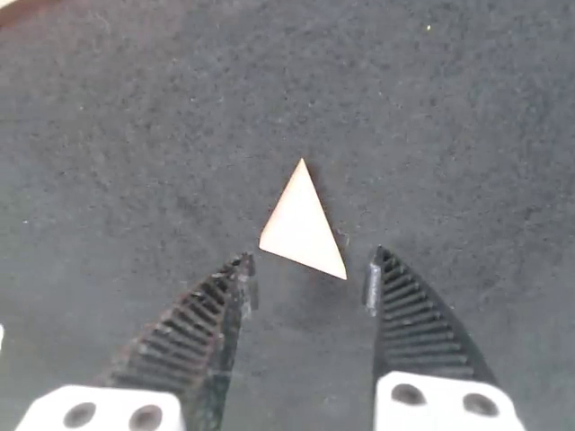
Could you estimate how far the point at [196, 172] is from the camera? Approx. 141 millimeters
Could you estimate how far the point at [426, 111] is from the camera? Approx. 132 millimeters
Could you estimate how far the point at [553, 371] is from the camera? Approx. 189 millimeters
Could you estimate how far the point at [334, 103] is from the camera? Approx. 130 millimeters
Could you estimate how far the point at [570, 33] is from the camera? Approx. 122 millimeters
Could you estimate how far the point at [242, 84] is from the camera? Approx. 128 millimeters
